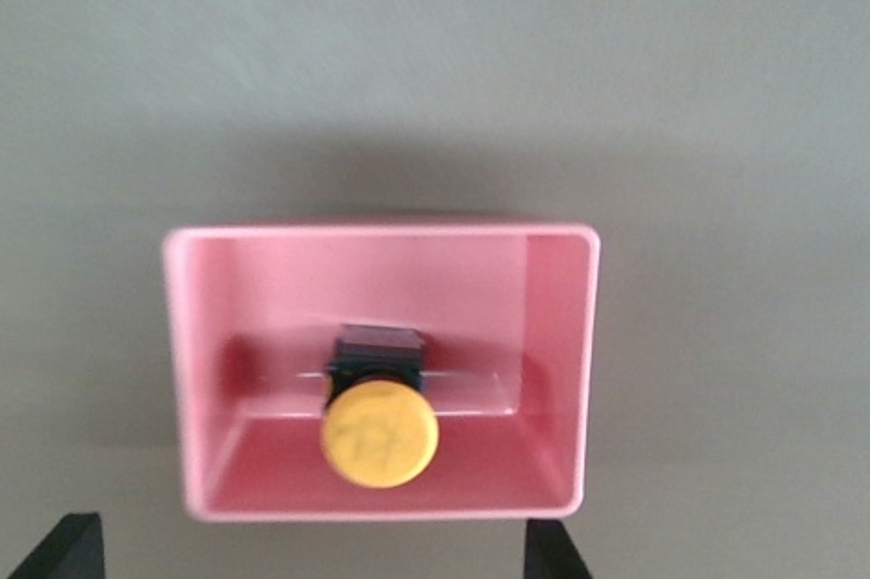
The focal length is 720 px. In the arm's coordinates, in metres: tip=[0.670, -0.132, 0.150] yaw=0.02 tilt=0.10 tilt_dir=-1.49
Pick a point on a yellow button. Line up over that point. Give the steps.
Yellow button: pixel (377, 433)
Spot straight below the gripper: (332, 399)
Error right in the image ~ 0.016 m
Error up in the image ~ -0.009 m
Image right, in the arm's axes = (cos(yaw), sin(yaw)) = (cos(0.02), sin(0.02)) = (1.000, 0.020)
Image up, in the arm's axes = (-sin(yaw), cos(yaw)) = (-0.020, 1.000)
Move = error right * image right + error up * image up = 0.016 * (1.000, 0.020) + (-0.009) * (-0.020, 1.000) = (0.016, -0.009) m
New position = tip + move = (0.670, -0.132) + (0.016, -0.009) = (0.686, -0.141) m
Distance to move = sqrt(0.016**2 + (-0.009)**2) = 0.018 m
Lined up before moving (within 0.02 m)? 0.018 < 0.02, so yes
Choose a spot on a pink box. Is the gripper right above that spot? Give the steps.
Pink box: pixel (193, 386)
Spot straight below the gripper: (332, 399)
Error right in the image ~ -0.050 m
Error up in the image ~ 0.001 m
Image right, in the arm's axes = (cos(yaw), sin(yaw)) = (cos(0.02), sin(0.02)) = (1.000, 0.020)
Image up, in the arm's axes = (-sin(yaw), cos(yaw)) = (-0.020, 1.000)
Move = error right * image right + error up * image up = -0.050 * (1.000, 0.020) + 0.001 * (-0.020, 1.000) = (-0.050, 0.000) m
New position = tip + move = (0.670, -0.132) + (-0.050, 0.000) = (0.620, -0.132) m
Distance to move = sqrt((-0.050)**2 + 0.000**2) = 0.050 m
Lined up (within 0.02 m)? 0.050 >= 0.02, so no
